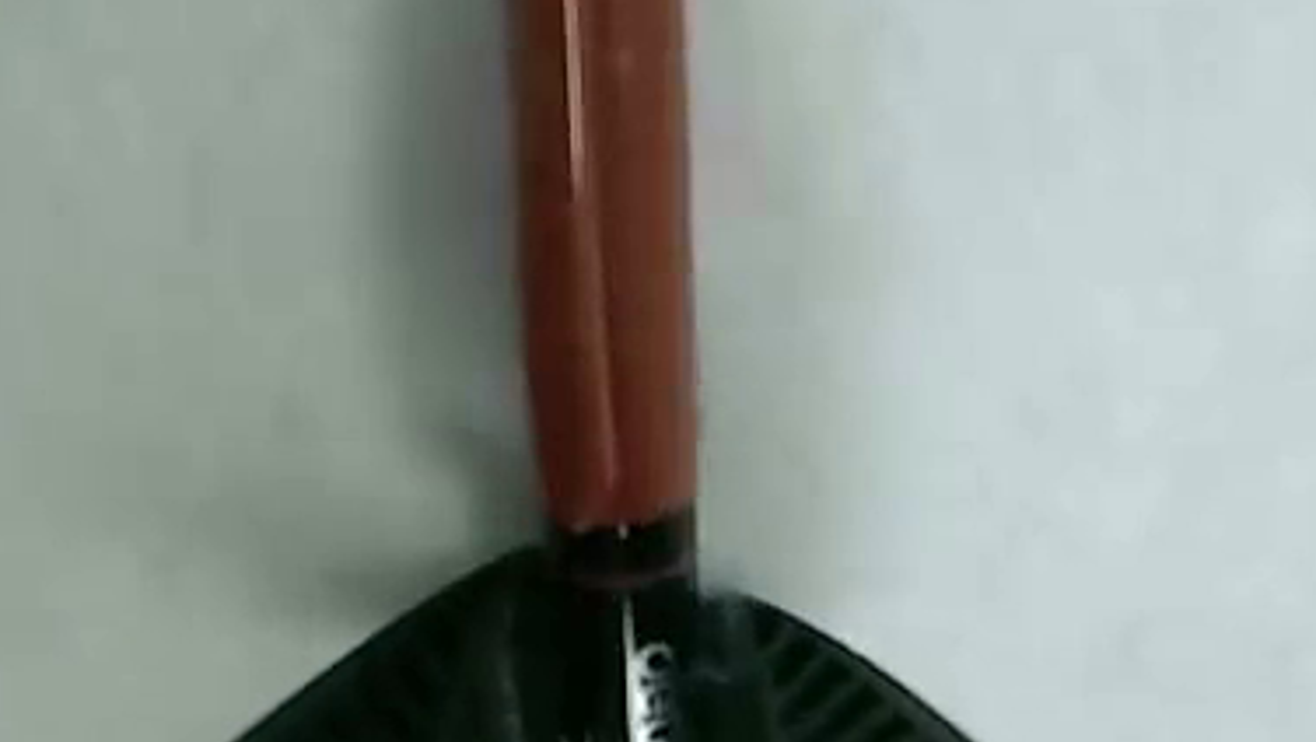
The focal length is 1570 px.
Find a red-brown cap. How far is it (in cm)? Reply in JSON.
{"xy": [600, 229], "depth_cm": 12.3}
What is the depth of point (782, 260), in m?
0.13
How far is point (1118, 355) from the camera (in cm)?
14.0
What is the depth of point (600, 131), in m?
0.12
